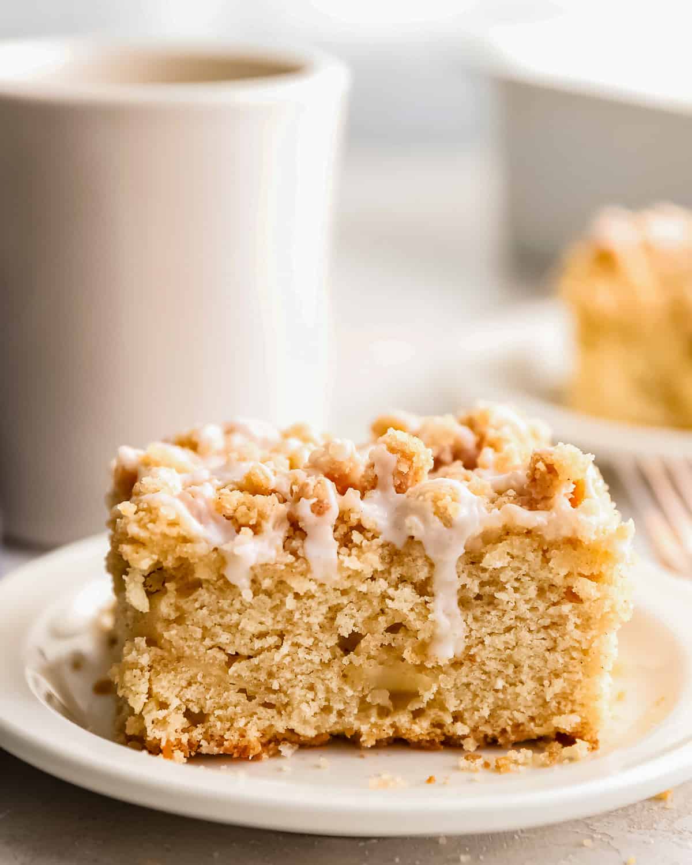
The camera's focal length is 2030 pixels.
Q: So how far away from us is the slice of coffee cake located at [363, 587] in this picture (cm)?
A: 29.3cm
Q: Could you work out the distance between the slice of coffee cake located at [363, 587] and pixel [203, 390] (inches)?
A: 3.8in
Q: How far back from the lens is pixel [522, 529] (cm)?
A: 29.0cm
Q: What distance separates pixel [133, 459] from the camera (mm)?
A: 308mm
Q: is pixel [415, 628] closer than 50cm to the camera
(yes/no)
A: yes
